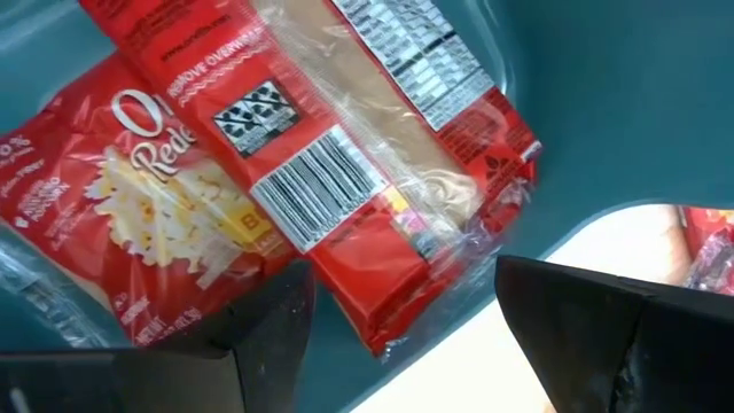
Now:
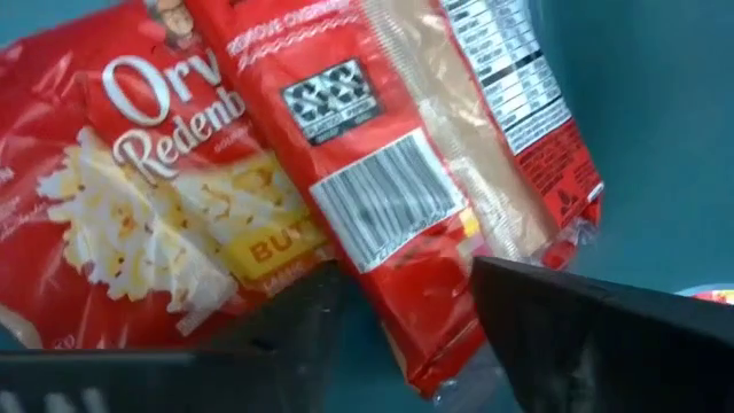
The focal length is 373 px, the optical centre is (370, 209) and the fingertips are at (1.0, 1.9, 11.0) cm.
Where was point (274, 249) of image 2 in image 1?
[259, 218]
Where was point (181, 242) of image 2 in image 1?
[192, 221]
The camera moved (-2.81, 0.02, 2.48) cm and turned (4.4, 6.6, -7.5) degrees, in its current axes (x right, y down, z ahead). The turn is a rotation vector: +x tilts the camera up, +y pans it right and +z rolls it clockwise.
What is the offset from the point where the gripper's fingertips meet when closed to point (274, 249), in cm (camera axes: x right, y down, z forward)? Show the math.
In image 1: (259, 218)
Lens distortion: small
With the camera's turn undone = (259, 218) rotated by (-4.4, -6.6, 7.5) degrees = (208, 230)
Parallax in x = 208 - 274 = -66 px
Pixels from centre = 208 - 370 = -162 px
Depth = (focal length · move right - pixels from centre · move ahead) / parallax = (373 · (-2.81) - (-162) · 2.48) / (-66) = (-1048.13 - (-401.76)) / (-66) = -646.37 / (-66) = 9.8 cm
Right of the camera = (x - centre x) · depth / focal length = (274 - 370) · 9.8 / 373 = -2.5 cm
Down from the camera = (y - centre y) · depth / focal length = (249 - 209) · 9.8 / 373 = 1.1 cm
Offset = (right, down, depth) - fingertips = (-2.5, 1.1, 9.8) - (1.0, 1.9, 11.0) = (-3.5, -0.8, -1.2) cm
Between the fingers? maybe
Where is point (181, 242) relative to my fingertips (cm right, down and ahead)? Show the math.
In image 1: (192, 221)
Lens distortion: small
With the camera's turn undone = (192, 221) rotated by (-4.4, -6.6, 7.5) degrees = (133, 224)
Parallax in x = 133 - 181 = -48 px
Pixels from centre = 133 - 370 = -237 px
Depth = (focal length · move right - pixels from centre · move ahead) / parallax = (373 · (-2.81) - (-237) · 2.48) / (-48) = (-1048.13 - (-587.76)) / (-48) = -460.37 / (-48) = 9.6 cm
Right of the camera = (x - centre x) · depth / focal length = (181 - 370) · 9.6 / 373 = -4.9 cm
Down from the camera = (y - centre y) · depth / focal length = (242 - 209) · 9.6 / 373 = 0.8 cm
Offset = (right, down, depth) - fingertips = (-4.9, 0.8, 9.6) - (1.0, 1.9, 11.0) = (-5.9, -1.1, -1.4) cm
Between the fingers? no
